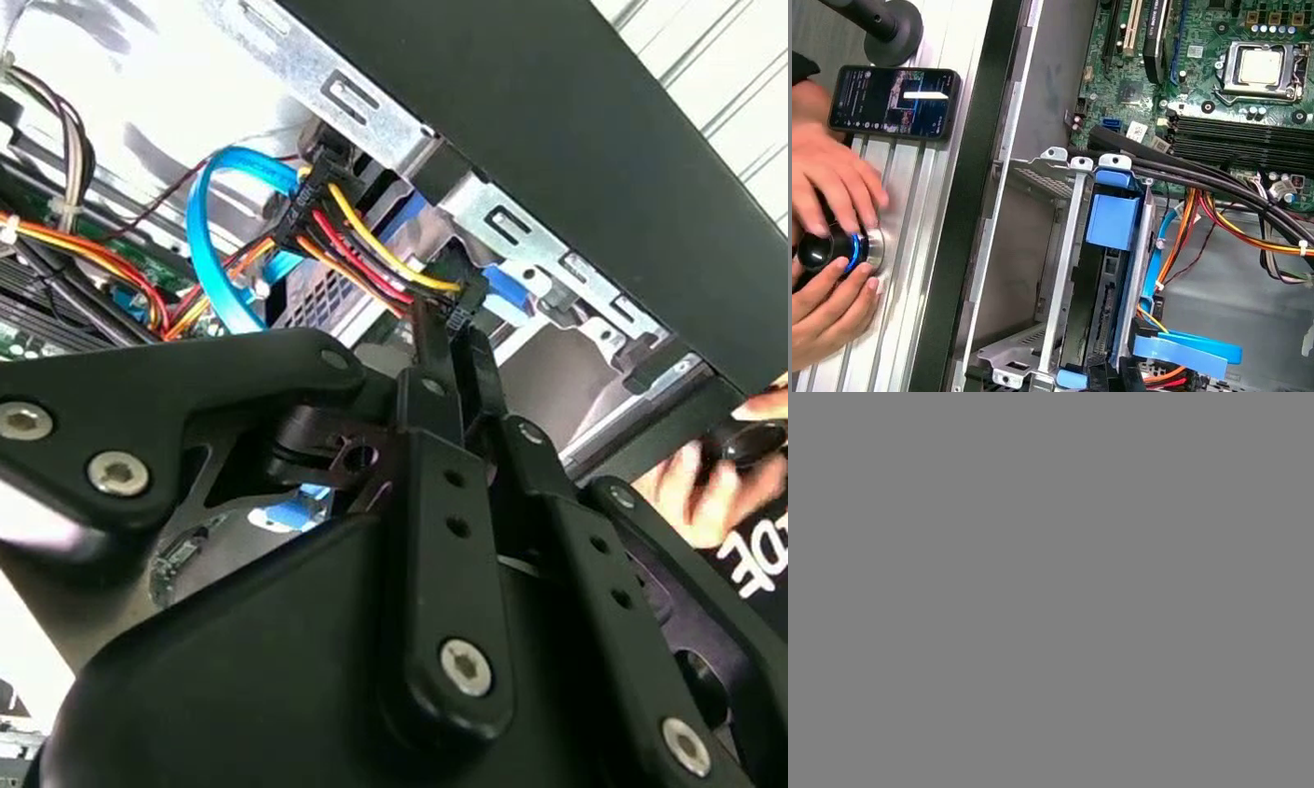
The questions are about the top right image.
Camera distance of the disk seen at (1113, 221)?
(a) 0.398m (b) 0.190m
b
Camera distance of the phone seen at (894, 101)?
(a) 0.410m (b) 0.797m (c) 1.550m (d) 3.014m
a
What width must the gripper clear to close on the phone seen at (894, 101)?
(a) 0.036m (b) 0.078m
b
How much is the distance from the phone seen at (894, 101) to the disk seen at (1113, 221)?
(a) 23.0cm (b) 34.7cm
b
